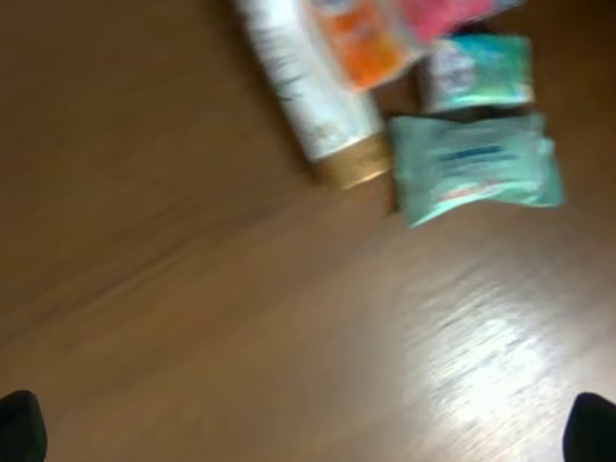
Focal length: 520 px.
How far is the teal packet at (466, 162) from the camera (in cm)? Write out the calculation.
True span: about 12.4 cm
Endpoints: (395, 173), (554, 150)
Apparent span = sqrt((554 - 395)^2 + (173 - 150)^2) = 161 px
Distance = focal length * true span / apparent span = 520 * 12.4 / 161 = 40.0 cm
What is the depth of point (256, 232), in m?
0.40
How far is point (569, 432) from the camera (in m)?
0.09
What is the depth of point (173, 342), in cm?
38.8
